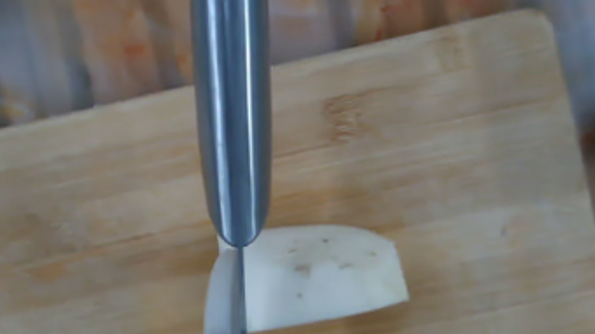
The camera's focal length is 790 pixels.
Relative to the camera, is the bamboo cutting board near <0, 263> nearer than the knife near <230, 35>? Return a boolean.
false

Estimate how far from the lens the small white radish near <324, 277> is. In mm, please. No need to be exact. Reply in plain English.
It's about 310 millimetres away.

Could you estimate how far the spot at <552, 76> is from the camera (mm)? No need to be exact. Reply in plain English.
Around 336 millimetres.

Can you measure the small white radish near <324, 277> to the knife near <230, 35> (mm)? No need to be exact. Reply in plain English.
Around 173 millimetres, point to point.

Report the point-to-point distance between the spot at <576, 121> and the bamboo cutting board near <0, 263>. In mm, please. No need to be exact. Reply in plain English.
My estimate is 257 millimetres.

